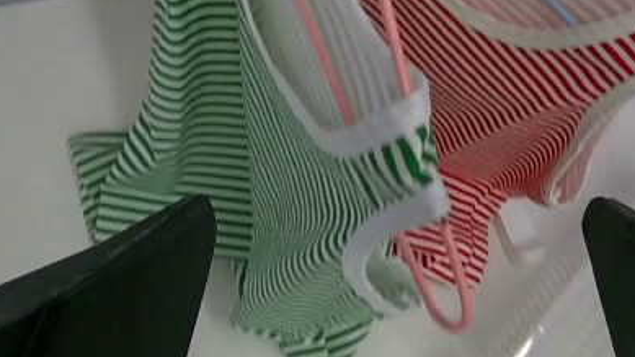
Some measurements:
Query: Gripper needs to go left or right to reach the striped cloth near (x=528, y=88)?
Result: Right.
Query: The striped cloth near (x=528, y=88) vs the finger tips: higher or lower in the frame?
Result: Higher.
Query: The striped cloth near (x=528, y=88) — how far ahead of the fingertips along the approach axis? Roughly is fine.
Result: 21 cm.
